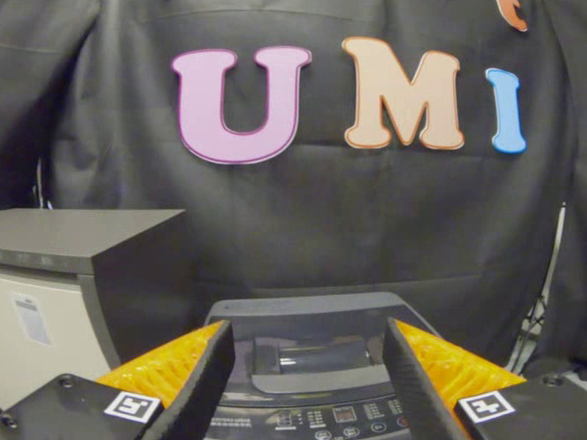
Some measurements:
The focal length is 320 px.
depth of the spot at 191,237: 65.8 centimetres.
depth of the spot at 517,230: 73.4 centimetres.
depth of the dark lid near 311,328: 50.2 centimetres.
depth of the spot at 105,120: 59.0 centimetres.
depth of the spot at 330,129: 64.3 centimetres.
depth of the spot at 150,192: 63.4 centimetres.
